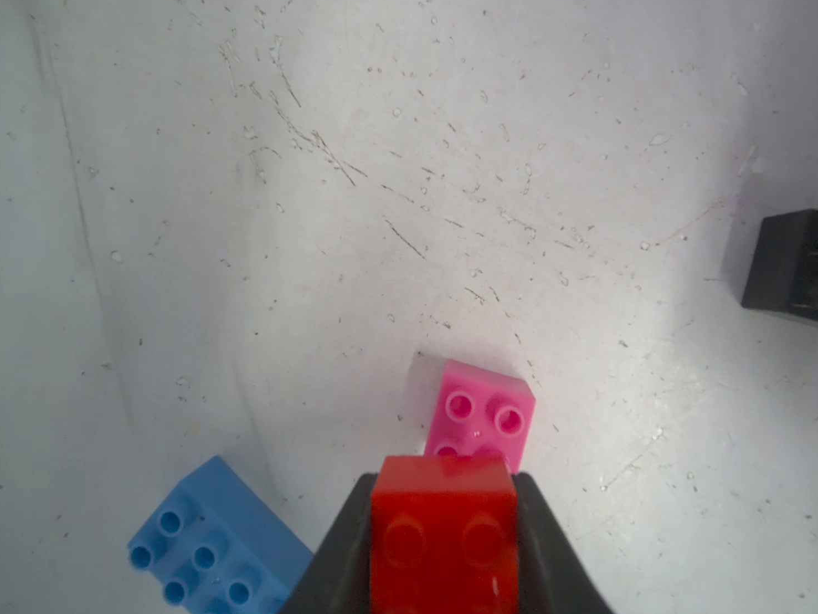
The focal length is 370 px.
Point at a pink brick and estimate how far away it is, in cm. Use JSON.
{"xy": [481, 416], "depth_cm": 12.1}
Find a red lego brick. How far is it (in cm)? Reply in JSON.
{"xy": [444, 537], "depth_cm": 7.6}
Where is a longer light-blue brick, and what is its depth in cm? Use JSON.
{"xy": [214, 544], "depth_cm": 12.6}
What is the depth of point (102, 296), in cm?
15.0
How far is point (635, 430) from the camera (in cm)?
13.8
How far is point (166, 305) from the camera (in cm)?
14.9
